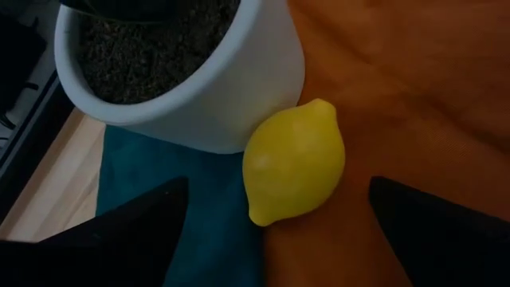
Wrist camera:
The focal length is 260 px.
Q1. What is the position of the yellow lemon in centimeters, measured from the camera along the axes x right, y down, z forward?
A1. (1.5, 0.7, 10.4)

